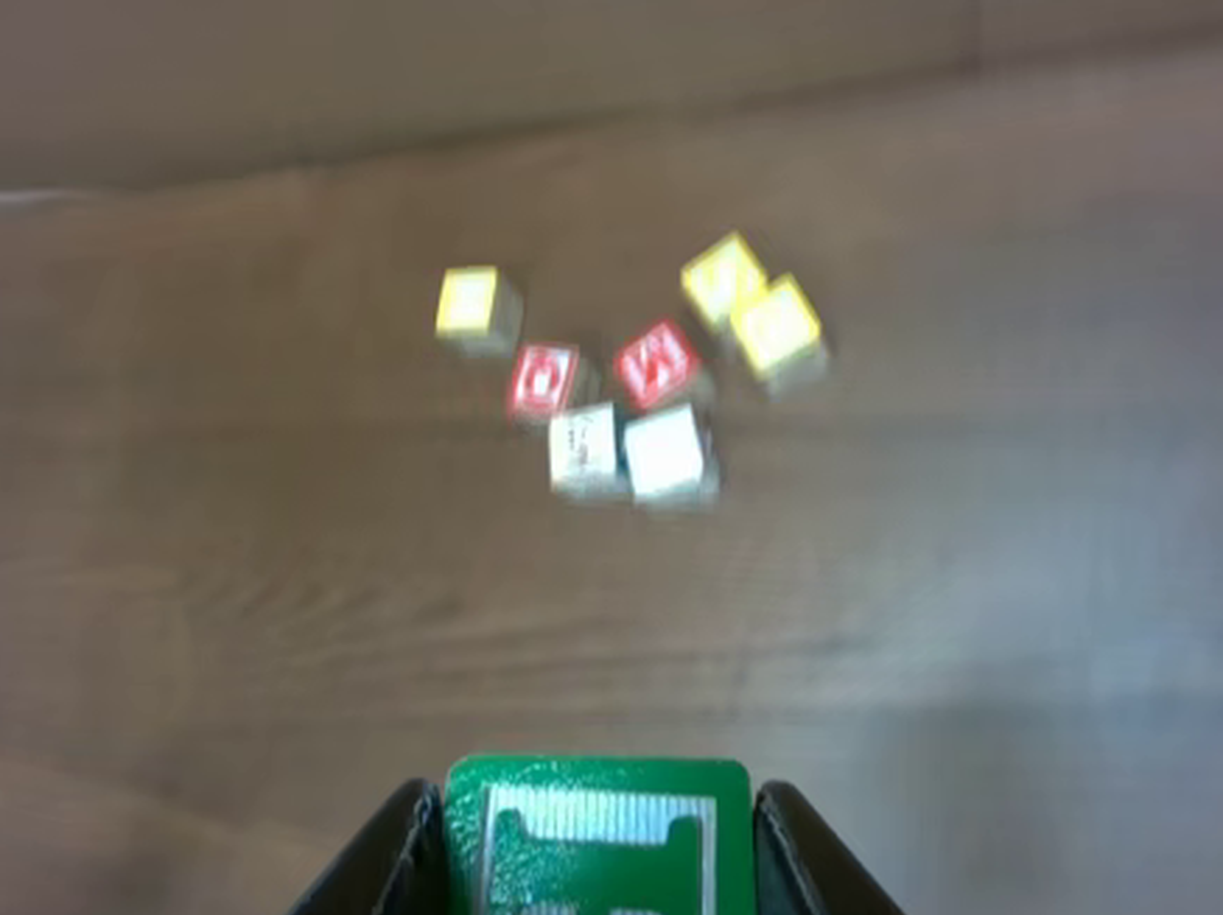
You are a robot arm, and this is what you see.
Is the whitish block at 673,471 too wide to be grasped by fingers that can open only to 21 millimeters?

yes

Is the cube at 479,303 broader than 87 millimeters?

no

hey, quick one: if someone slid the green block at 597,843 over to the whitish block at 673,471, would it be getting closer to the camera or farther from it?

farther

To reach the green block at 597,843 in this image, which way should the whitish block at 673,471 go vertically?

down

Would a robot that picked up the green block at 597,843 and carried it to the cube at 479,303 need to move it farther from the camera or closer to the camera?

farther

